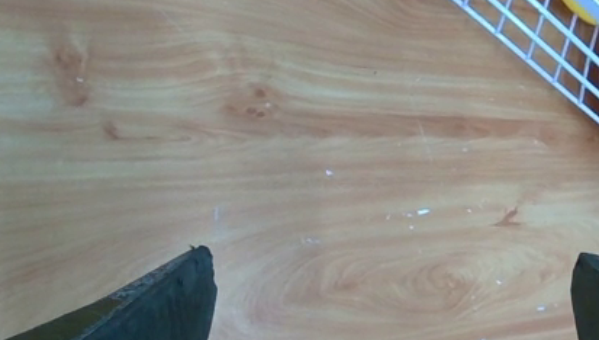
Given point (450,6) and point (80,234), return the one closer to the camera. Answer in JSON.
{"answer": "point (80,234)"}

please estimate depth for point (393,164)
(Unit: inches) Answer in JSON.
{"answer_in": 14.9}

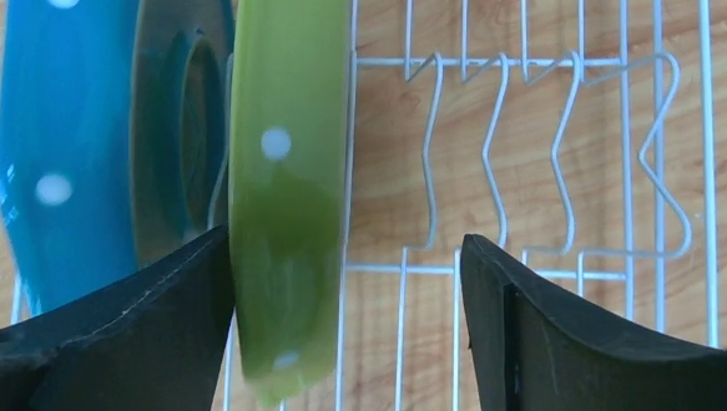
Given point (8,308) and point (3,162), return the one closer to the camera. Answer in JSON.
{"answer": "point (3,162)"}

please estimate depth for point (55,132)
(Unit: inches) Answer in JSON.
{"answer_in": 4.7}

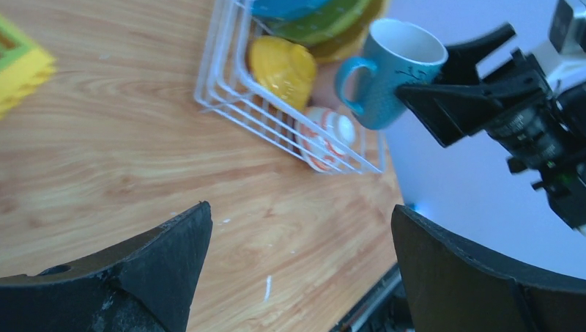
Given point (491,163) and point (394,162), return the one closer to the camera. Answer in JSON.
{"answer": "point (491,163)"}

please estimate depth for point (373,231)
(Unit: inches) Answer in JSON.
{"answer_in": 26.4}

